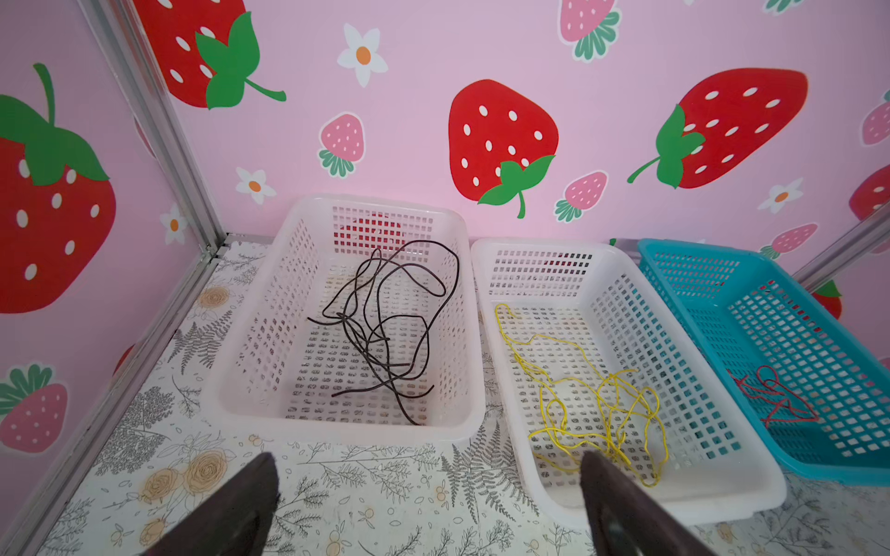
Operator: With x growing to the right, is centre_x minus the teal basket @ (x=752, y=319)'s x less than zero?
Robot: yes
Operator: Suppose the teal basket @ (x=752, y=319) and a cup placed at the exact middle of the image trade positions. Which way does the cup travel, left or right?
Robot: right
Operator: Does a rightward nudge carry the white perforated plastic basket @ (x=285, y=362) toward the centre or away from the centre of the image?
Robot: toward the centre
